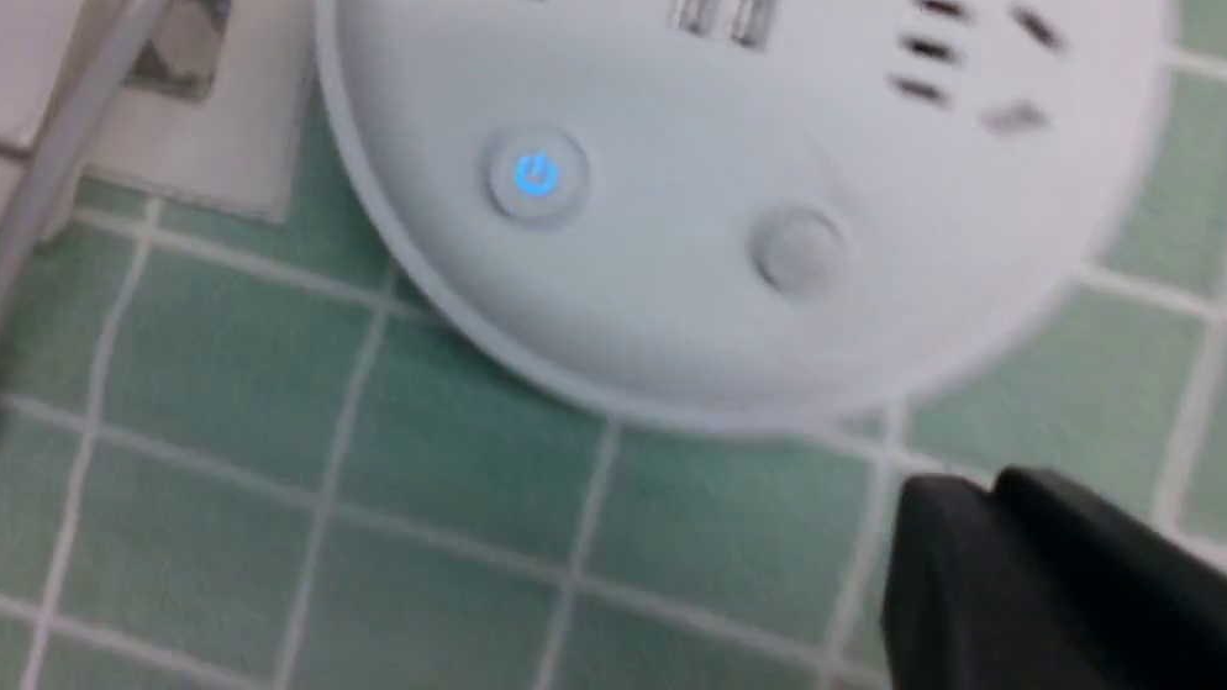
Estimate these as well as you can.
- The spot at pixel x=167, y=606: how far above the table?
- 0.0 inches
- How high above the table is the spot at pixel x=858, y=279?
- 1.1 inches
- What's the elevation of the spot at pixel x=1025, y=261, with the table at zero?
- 1.0 inches
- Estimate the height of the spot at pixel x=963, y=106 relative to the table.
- 1.1 inches
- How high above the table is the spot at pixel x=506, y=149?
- 1.1 inches
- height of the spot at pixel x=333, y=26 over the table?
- 0.9 inches
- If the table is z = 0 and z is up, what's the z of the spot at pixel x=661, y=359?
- 1.0 inches
